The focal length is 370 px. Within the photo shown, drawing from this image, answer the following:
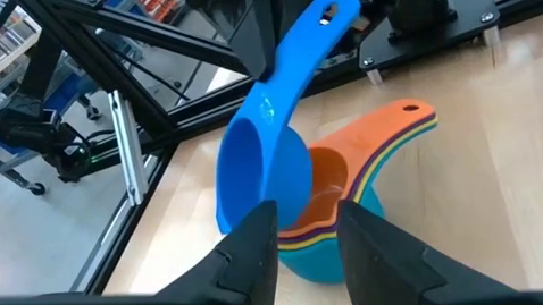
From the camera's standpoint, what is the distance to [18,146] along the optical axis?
0.587 meters

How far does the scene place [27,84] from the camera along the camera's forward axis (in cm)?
57.7

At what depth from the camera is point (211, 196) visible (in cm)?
39.5

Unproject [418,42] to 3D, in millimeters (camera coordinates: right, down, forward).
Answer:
(138, -103, 340)

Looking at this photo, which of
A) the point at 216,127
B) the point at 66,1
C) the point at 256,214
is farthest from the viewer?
the point at 216,127

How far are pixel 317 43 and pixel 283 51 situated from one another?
23 mm

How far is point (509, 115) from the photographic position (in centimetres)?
25.8

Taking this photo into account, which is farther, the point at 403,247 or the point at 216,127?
the point at 216,127

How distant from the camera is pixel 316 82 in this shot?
410 millimetres

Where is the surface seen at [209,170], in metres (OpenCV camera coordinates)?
(-0.073, 0.022, 0.434)

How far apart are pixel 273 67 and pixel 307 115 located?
0.235 meters

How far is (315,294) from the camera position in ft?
0.804

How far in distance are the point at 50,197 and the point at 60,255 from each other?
0.753 m

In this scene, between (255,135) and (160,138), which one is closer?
(255,135)

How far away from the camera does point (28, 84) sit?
57.7 centimetres

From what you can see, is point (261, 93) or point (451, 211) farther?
point (451, 211)

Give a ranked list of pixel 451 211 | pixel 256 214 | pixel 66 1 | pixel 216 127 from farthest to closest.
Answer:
pixel 216 127 → pixel 66 1 → pixel 451 211 → pixel 256 214

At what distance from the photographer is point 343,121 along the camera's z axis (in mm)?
358

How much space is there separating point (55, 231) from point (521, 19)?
2.714 meters

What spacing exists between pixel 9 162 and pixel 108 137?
8.132 ft

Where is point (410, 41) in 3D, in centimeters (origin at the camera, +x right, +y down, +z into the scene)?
(13.4, -10.7, 34.8)

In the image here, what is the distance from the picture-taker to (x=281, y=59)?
0.168 meters

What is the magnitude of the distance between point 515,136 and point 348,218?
209 mm
